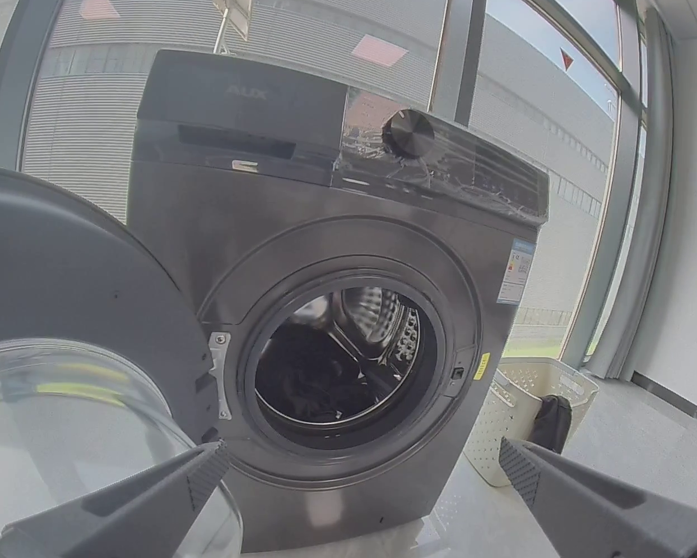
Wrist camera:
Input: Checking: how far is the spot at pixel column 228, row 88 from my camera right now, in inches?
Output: The z-distance from the camera to the spot at pixel column 228, row 88 is 10 in.
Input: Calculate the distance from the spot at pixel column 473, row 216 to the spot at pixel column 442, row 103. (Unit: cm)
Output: The distance of the spot at pixel column 473, row 216 from the spot at pixel column 442, row 103 is about 82 cm.
